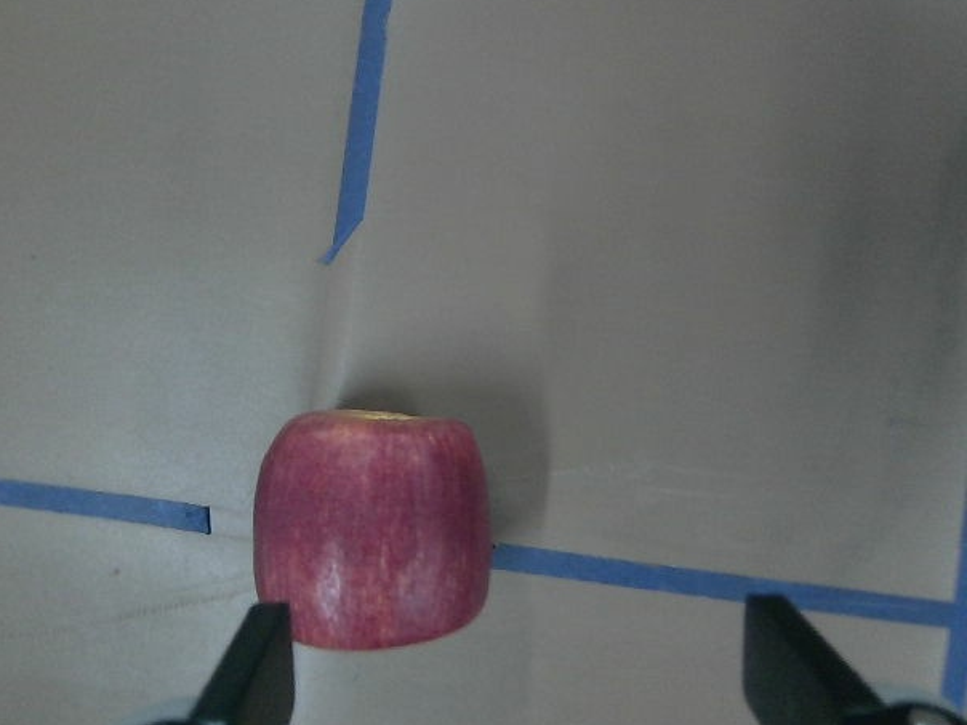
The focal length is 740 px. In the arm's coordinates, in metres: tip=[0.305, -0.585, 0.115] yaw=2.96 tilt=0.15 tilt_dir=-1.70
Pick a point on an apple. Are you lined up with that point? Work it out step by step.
Apple: at (370, 498)
Where the gripper would land: (494, 513)
Gap right in the picture: about -0.038 m
Gap up in the picture: about 0.016 m
Picture right, in the arm's axes = (cos(yaw), sin(yaw)) = (cos(2.96), sin(2.96)) = (-0.984, 0.181)
Picture up, in the arm's axes = (-sin(yaw), cos(yaw)) = (-0.181, -0.984)
Move = gap right * picture right + gap up * picture up = -0.038 * (-0.984, 0.181) + 0.016 * (-0.181, -0.984) = (0.034, -0.023) m
Goal = tip + move = (0.305, -0.585) + (0.034, -0.023) = (0.339, -0.608) m
Distance to move = sqrt(0.034^2 + (-0.023)^2) = 0.041 m
Lined up (within 0.02 m)? 0.041 >= 0.02, so no
